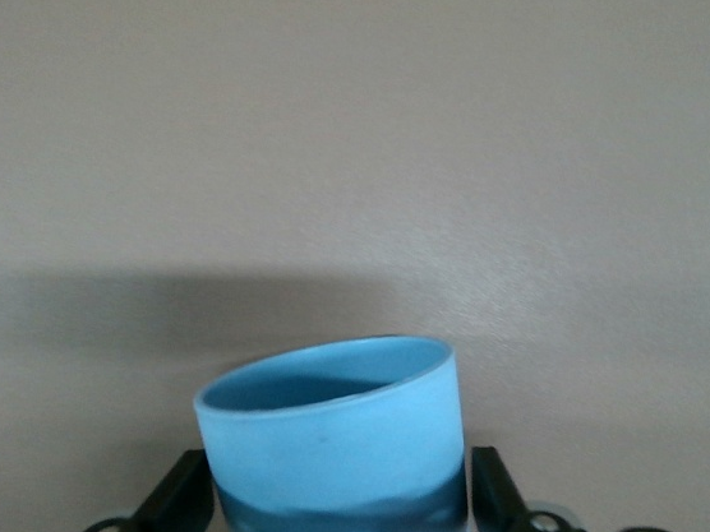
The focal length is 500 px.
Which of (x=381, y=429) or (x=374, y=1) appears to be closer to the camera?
(x=381, y=429)

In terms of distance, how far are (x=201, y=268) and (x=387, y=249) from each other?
2.81 inches

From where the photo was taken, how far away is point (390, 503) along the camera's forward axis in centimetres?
12.0

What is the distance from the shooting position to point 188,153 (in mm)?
194

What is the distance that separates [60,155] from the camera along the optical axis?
0.631ft

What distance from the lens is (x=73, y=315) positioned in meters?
0.188

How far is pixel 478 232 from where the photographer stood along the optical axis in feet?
0.635

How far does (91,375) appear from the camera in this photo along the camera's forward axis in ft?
0.611

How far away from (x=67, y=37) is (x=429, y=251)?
16.5cm

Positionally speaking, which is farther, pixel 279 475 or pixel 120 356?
pixel 120 356

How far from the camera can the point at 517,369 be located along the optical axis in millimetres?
189

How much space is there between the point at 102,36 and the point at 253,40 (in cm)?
5.9

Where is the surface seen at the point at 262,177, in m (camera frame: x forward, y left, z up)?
(0.194, 0.036, 0.034)

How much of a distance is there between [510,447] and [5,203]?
0.213m

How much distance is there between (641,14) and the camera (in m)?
0.203

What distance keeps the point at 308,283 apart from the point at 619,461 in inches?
5.56

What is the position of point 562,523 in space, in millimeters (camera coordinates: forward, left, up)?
(102, -45, -56)

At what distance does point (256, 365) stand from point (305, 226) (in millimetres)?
56

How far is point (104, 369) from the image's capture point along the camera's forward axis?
18.7cm

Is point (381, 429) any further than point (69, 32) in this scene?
No

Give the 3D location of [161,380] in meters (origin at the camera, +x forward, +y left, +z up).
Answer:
(0.187, 0.073, -0.043)
